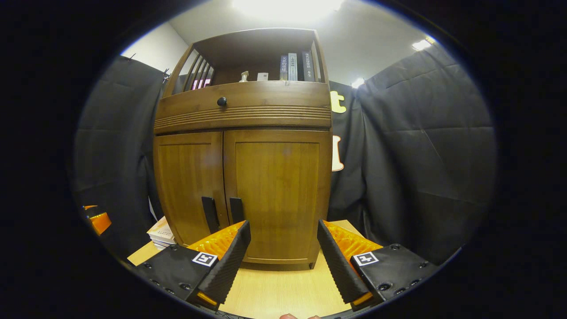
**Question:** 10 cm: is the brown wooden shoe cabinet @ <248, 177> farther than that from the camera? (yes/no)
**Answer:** Yes

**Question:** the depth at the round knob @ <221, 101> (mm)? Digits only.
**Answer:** 312

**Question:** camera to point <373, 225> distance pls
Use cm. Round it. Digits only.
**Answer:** 85

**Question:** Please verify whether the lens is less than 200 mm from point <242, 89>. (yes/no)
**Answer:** No

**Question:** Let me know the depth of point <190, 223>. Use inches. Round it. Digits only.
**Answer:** 14

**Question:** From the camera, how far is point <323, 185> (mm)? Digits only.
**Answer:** 350

